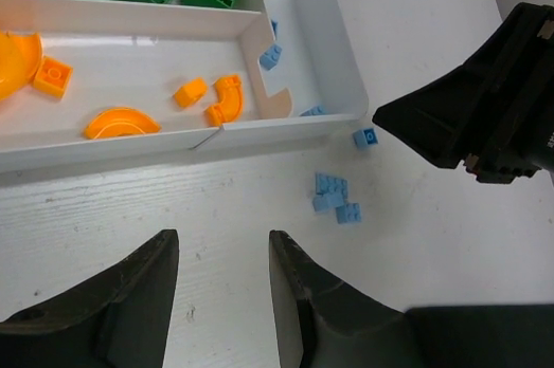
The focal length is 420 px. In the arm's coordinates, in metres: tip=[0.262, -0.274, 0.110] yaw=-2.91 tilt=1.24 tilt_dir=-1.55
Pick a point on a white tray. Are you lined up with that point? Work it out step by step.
White tray: pixel (130, 52)
Going straight down, the gripper lands at: (138, 266)
Error right in the image ~ -0.017 m
Error up in the image ~ 0.131 m
Image right, in the arm's axes = (cos(yaw), sin(yaw)) = (cos(-2.91), sin(-2.91)) = (-0.973, -0.230)
Image up, in the arm's axes = (-sin(yaw), cos(yaw)) = (0.230, -0.973)
Move = error right * image right + error up * image up = -0.017 * (-0.973, -0.230) + 0.131 * (0.230, -0.973) = (0.047, -0.124) m
Target = tip + move = (0.262, -0.274) + (0.047, -0.124) = (0.309, -0.398) m
Length of the move = sqrt(0.047**2 + (-0.124)**2) = 0.133 m
Lined up (within 0.02 m)? 0.133 >= 0.02, so no
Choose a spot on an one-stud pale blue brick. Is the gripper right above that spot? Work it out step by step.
One-stud pale blue brick: pixel (350, 214)
Going straight down, the gripper lands at: (138, 266)
Error right in the image ~ 0.162 m
Error up in the image ~ 0.049 m
Image right, in the arm's axes = (cos(yaw), sin(yaw)) = (cos(-2.91), sin(-2.91)) = (-0.973, -0.230)
Image up, in the arm's axes = (-sin(yaw), cos(yaw)) = (0.230, -0.973)
Move = error right * image right + error up * image up = 0.162 * (-0.973, -0.230) + 0.049 * (0.230, -0.973) = (-0.146, -0.085) m
Target = tip + move = (0.262, -0.274) + (-0.146, -0.085) = (0.116, -0.359) m
Length of the move = sqrt((-0.146)**2 + (-0.085)**2) = 0.169 m
Lined up (within 0.02 m)? 0.169 >= 0.02, so no
